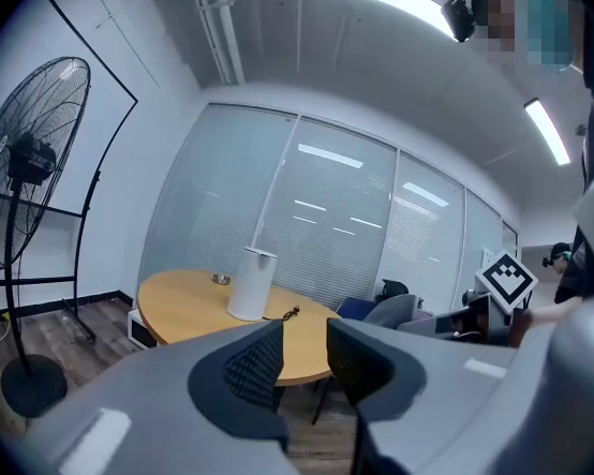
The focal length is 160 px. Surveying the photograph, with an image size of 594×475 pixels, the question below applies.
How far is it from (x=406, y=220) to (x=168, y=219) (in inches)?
90.79

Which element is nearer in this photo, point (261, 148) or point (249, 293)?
point (249, 293)

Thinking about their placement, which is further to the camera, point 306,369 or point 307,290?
point 307,290

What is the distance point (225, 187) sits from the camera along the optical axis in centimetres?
138.6

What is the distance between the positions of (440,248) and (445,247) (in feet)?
0.314

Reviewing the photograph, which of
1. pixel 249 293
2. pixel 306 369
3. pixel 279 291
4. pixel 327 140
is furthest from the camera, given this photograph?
pixel 327 140

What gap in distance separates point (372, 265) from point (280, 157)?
1.307m

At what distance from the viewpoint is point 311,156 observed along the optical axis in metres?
1.437

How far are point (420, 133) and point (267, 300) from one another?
2.515 meters

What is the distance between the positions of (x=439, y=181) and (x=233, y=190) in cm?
226.0

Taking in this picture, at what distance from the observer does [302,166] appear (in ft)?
4.668

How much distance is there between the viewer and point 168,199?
1.364 metres

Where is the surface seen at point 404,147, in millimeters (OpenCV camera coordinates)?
(1210, -1056, 1491)

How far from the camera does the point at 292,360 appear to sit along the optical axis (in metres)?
0.383

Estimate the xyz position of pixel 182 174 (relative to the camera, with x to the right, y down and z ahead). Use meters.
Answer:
(-1.133, -0.625, 1.395)

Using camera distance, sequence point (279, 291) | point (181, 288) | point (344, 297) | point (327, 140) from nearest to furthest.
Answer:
point (181, 288) → point (279, 291) → point (344, 297) → point (327, 140)

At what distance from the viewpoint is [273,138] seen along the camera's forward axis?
145.1cm

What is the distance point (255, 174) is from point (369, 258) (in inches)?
50.18

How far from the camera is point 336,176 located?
4.659 feet

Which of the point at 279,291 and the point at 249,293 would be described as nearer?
the point at 249,293

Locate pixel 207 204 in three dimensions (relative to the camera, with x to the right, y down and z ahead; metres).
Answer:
(-0.805, -0.300, 1.366)

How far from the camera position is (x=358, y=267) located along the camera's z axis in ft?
4.386

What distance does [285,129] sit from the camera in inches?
57.81
